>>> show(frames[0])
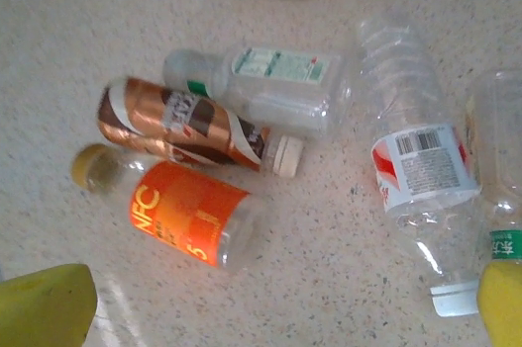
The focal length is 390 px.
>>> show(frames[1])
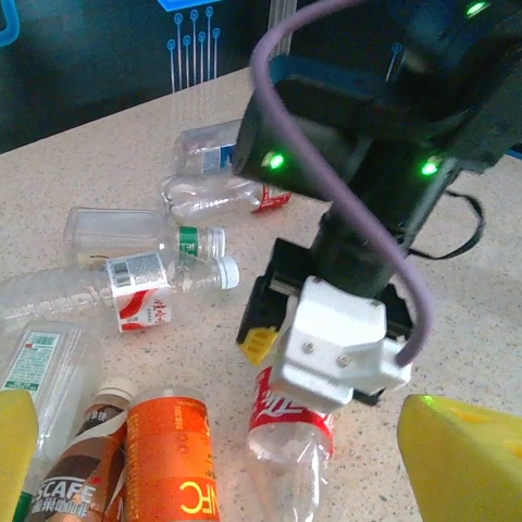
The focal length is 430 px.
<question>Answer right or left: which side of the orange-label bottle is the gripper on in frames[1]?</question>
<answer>Right</answer>
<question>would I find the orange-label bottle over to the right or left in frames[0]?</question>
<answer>Left</answer>
